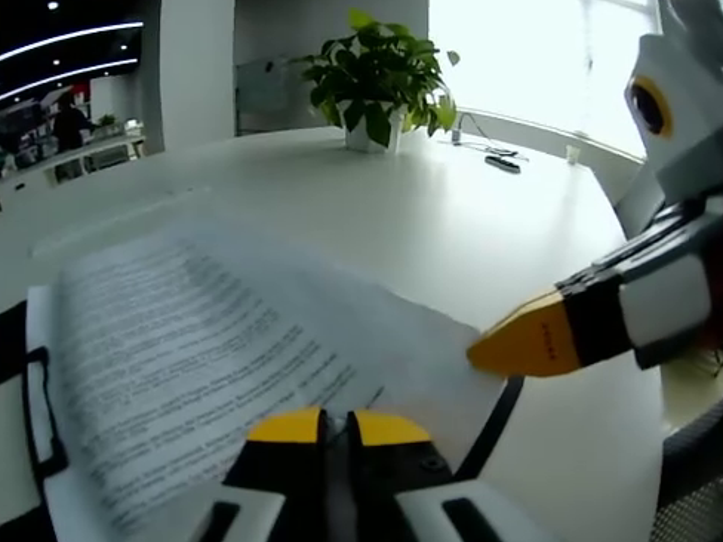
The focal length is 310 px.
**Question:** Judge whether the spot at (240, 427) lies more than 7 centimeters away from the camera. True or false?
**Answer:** True

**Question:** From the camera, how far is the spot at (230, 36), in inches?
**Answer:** Looks like 81.0 inches.

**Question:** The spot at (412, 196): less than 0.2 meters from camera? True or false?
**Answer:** False

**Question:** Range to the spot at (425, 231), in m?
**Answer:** Its depth is about 0.315 meters.

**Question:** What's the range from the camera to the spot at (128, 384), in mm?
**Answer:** It's about 113 millimeters away.

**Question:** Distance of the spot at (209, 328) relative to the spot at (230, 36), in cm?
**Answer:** Approximately 307.8 centimeters.

